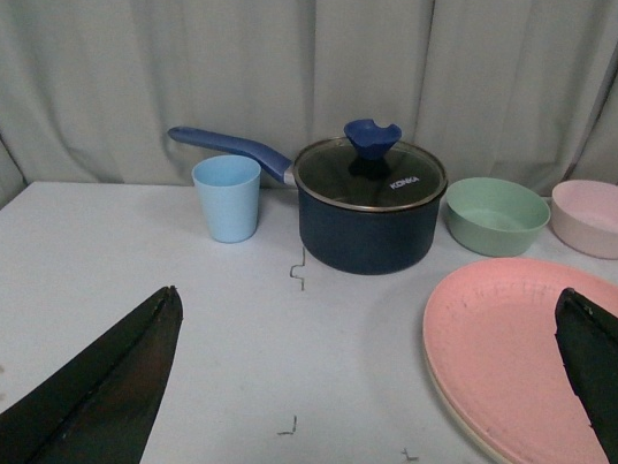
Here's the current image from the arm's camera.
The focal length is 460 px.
The distance separating the light blue cup from the fingertips is 43.9 centimeters.
In the gripper's forward direction, the gap from the tips to the pink plate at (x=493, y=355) measures 19.7 centimeters.
To line the gripper up with the pink plate, it should move 14.4 centimeters to the right and 25.0 centimeters down.
